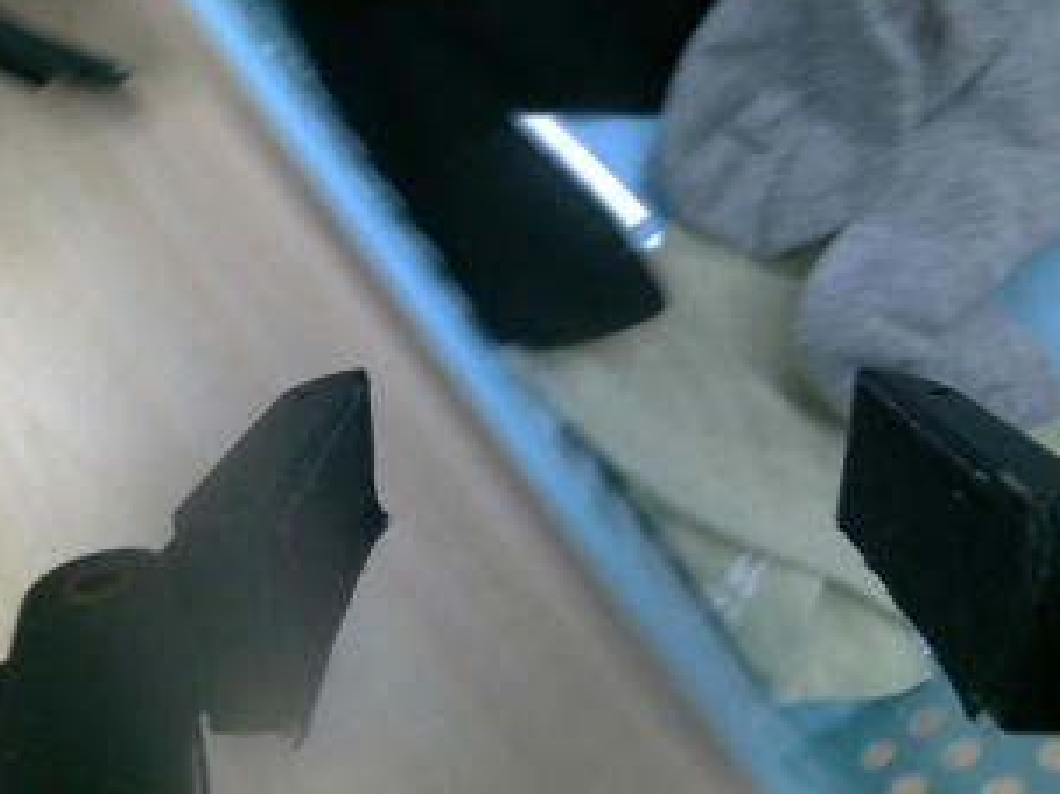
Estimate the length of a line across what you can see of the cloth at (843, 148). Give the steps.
True size ≈ 10.3 cm
Edges: (677, 81), (1059, 236)
Size in the image = √((1059 − 677)² + (236 − 81)²) = 412 px
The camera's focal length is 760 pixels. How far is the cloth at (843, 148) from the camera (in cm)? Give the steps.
Depth = focal length × true size ÷ size in the image = 760 × 10.3 ÷ 412 = 19.0 cm
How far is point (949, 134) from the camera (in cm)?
19.4
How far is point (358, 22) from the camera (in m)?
0.197
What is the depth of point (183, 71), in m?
0.226
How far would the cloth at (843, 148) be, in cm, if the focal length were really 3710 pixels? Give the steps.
Depth = focal length × true size ÷ size in the image = 3710 × 10.3 ÷ 412 = 92.8 cm
